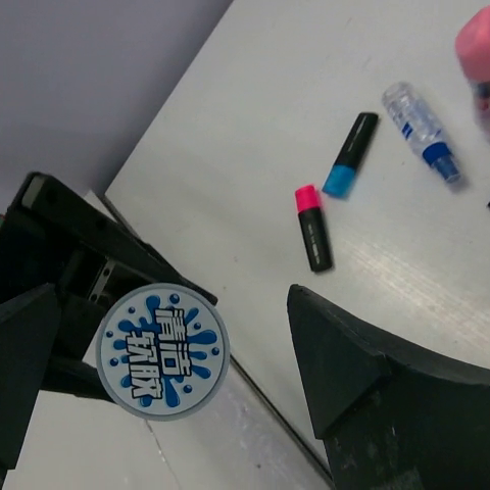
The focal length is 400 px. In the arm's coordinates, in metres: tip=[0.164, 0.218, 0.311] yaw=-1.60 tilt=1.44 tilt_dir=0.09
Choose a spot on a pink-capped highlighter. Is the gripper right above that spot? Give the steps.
Pink-capped highlighter: pixel (308, 206)
Going straight down, the gripper lands at: (416, 392)
Gap right in the picture ≈ -0.057 m
Gap up in the picture ≈ 0.207 m
Picture right, in the arm's axes = (cos(yaw), sin(yaw)) = (cos(-1.60), sin(-1.60)) = (-0.029, -1.000)
Picture up, in the arm's axes = (-sin(yaw), cos(yaw)) = (1.000, -0.029)
Move = gap right × picture right + gap up × picture up = -0.057 × (-0.029, -1.000) + 0.207 × (1.000, -0.029) = (0.209, 0.051) m
Target = tip + move = (0.164, 0.218) + (0.209, 0.051) = (0.373, 0.269) m
Length of the move = √(0.209² + 0.051²) = 0.215 m
Lined up (within 0.02 m)? 0.215 ≥ 0.02, so no
